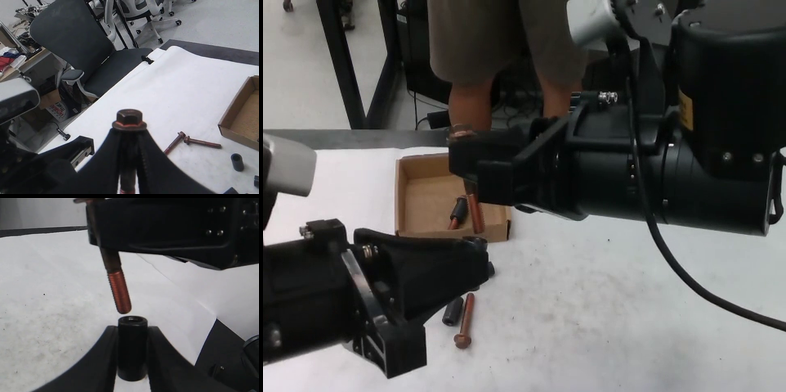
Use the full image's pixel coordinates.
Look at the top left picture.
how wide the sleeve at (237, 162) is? 1.8cm
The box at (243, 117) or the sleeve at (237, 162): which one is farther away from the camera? The box
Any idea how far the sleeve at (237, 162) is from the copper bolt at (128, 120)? 32.2cm
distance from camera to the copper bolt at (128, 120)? 10.6cm
